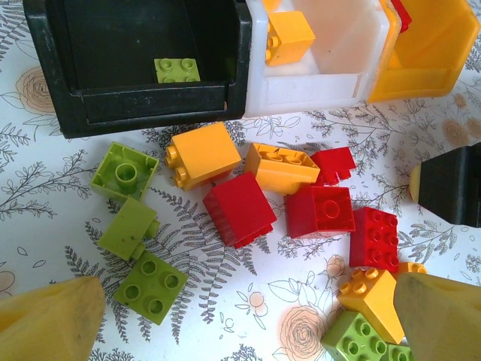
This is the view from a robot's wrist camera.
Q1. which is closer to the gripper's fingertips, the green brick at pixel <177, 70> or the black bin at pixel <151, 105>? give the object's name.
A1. black bin

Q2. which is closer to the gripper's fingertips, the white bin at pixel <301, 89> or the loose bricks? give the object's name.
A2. loose bricks

